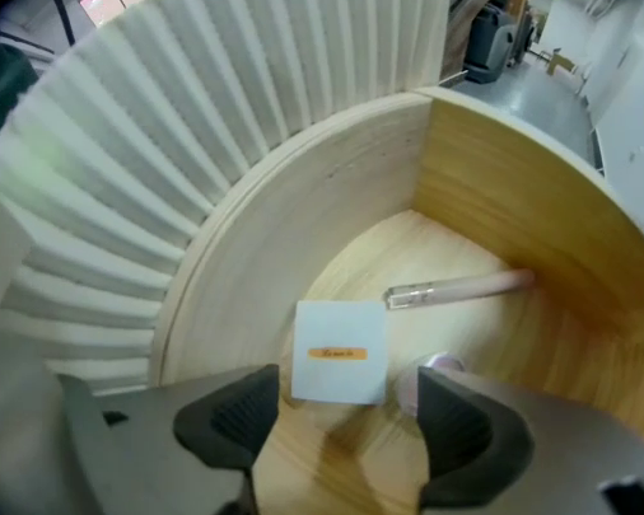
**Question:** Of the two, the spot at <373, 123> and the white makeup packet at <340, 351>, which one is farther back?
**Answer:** white makeup packet at <340, 351>

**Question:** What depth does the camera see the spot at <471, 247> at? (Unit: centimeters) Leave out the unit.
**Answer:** 13

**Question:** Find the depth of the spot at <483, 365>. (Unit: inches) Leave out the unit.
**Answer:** 4

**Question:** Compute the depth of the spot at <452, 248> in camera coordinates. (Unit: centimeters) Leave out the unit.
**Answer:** 14

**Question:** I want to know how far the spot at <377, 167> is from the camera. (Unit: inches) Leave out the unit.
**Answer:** 4

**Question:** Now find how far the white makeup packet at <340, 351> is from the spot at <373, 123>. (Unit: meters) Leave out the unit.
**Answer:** 0.14

